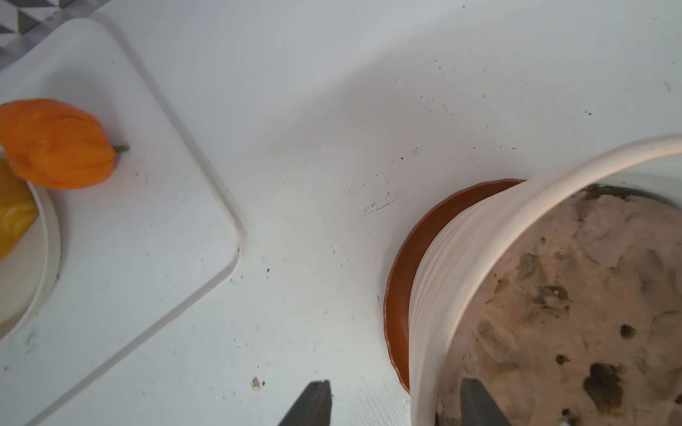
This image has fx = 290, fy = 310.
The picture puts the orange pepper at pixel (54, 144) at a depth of 9 inches.
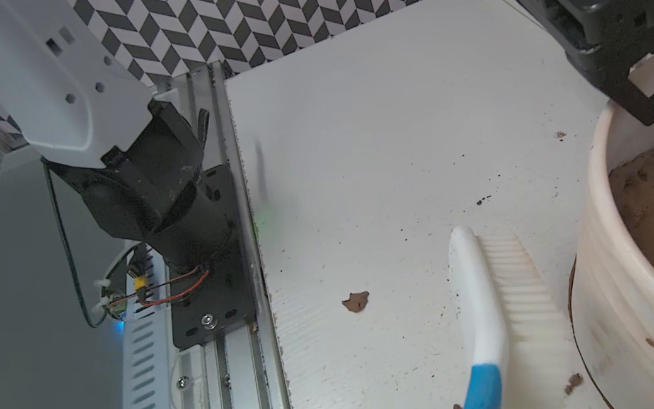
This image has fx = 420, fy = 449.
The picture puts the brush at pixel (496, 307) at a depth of 4 inches.
